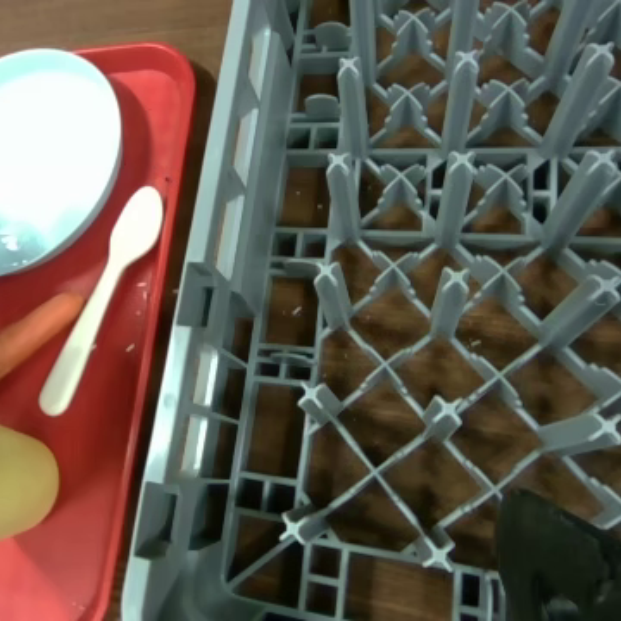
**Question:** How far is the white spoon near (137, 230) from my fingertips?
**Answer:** 11.4in

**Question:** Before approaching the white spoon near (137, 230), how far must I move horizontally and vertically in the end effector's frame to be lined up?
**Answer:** left 2.4in; down 1.3in

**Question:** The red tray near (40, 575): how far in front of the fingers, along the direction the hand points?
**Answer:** 6.3in

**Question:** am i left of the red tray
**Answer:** no

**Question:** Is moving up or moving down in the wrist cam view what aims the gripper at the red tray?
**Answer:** down

